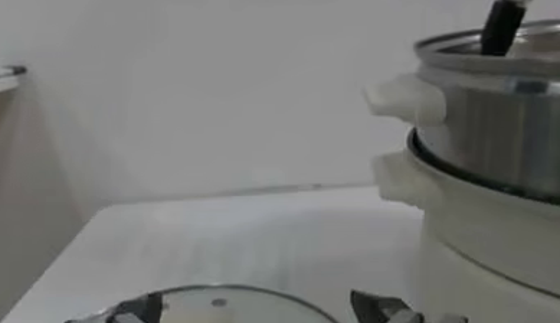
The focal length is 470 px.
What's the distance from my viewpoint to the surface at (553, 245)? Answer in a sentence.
From the lens, the surface at (553, 245) is about 26.5 centimetres away.
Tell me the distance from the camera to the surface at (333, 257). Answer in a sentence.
Measured from the camera, the surface at (333, 257) is 51.2 centimetres away.
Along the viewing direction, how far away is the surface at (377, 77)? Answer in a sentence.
The camera is separated from the surface at (377, 77) by 67.3 centimetres.
